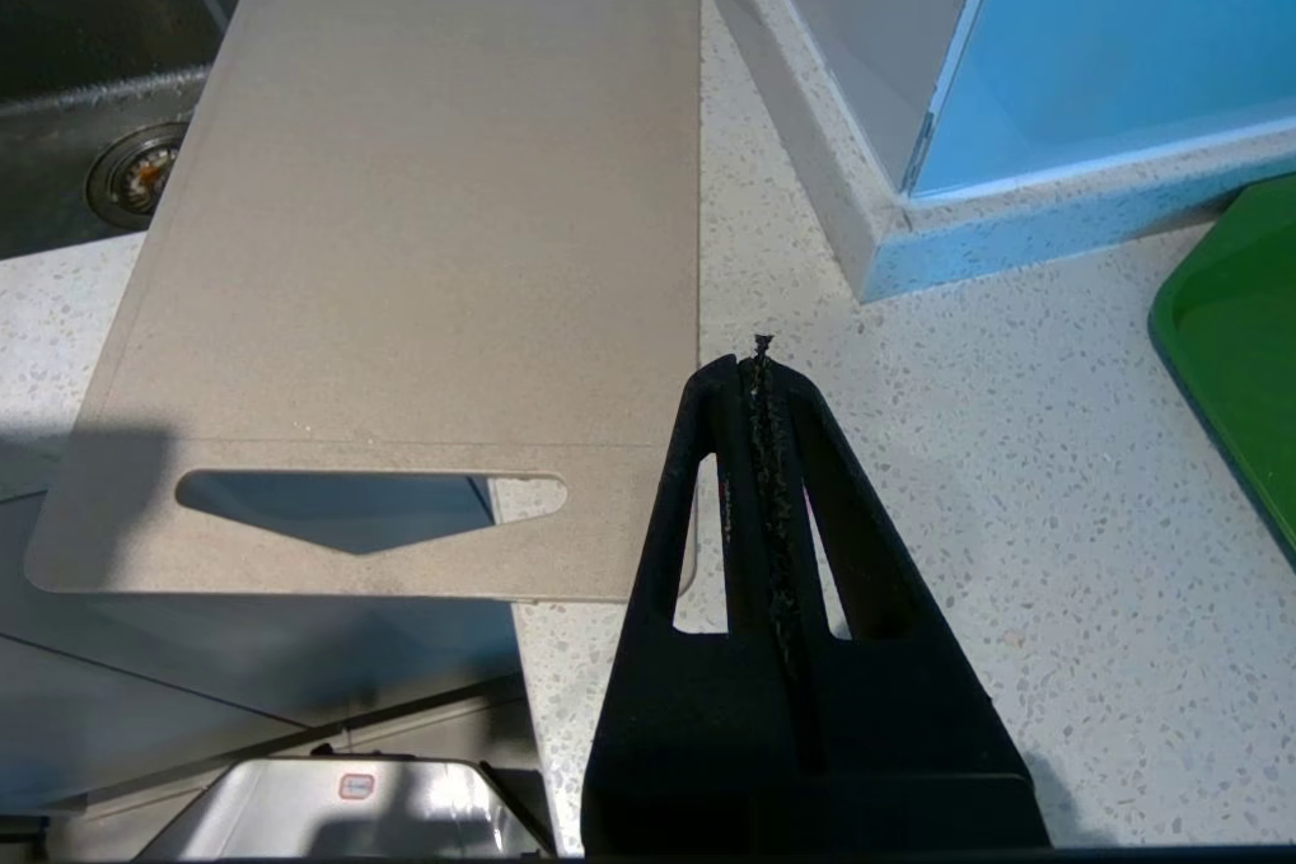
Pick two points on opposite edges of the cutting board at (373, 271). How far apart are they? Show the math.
Actual size ≈ 25.2 cm
Edges: (136, 268), (696, 277)
Size in the image = √((696 - 136)² + (277 - 268)²) = 560 px
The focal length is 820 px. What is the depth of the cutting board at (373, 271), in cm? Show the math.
Depth = focal length · actual size / size in the image = 820 · 25.2 / 560 = 36.9 cm
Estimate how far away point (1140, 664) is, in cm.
27.9
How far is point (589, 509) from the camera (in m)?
0.308
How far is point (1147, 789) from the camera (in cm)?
26.0
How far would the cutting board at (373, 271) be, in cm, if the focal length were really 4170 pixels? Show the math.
Depth = focal length · actual size / size in the image = 4170 · 25.2 / 560 = 187.7 cm
